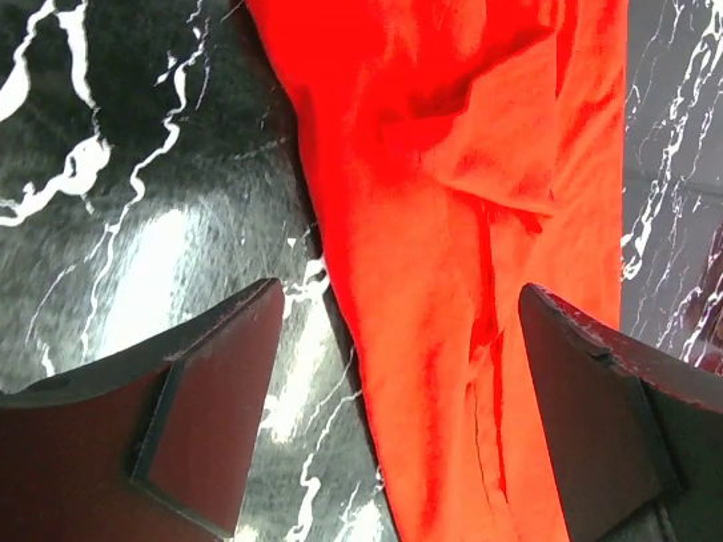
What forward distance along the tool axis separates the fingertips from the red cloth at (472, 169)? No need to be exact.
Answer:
9 cm
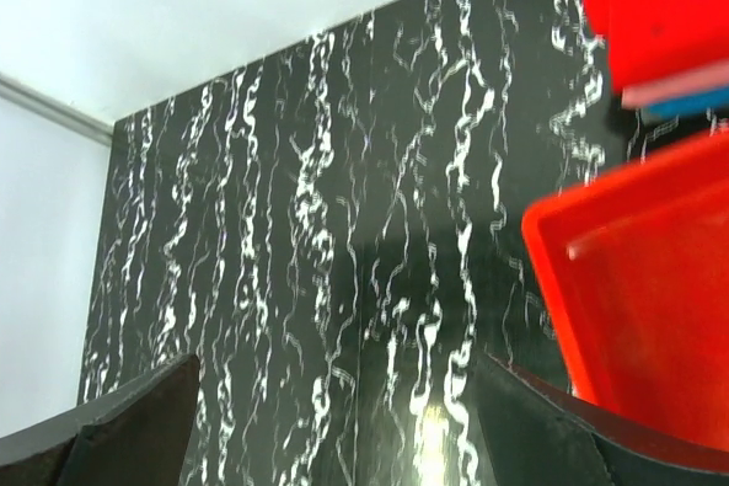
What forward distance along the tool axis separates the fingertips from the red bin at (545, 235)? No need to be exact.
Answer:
23 cm
